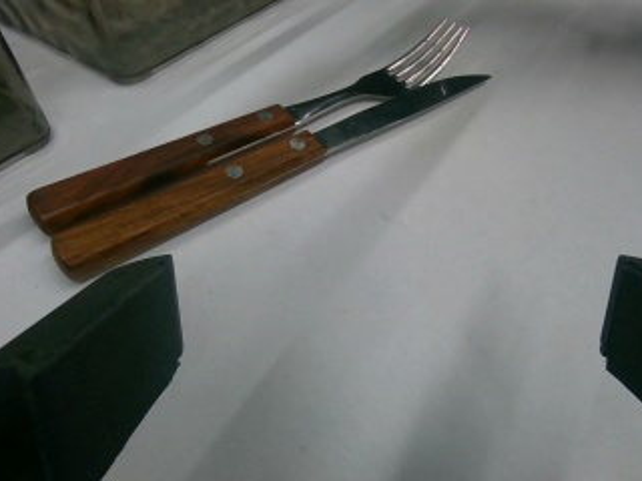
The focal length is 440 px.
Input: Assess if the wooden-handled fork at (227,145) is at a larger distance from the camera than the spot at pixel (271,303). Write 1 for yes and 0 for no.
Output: 1
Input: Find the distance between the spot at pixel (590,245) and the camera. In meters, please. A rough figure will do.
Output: around 0.16 m
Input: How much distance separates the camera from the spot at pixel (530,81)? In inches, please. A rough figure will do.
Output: around 9 in
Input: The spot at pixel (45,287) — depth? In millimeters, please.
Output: around 139 mm
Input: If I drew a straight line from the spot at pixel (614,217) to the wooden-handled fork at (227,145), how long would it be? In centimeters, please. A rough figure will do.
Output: around 16 cm
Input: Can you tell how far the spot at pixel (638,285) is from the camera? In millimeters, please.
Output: around 67 mm
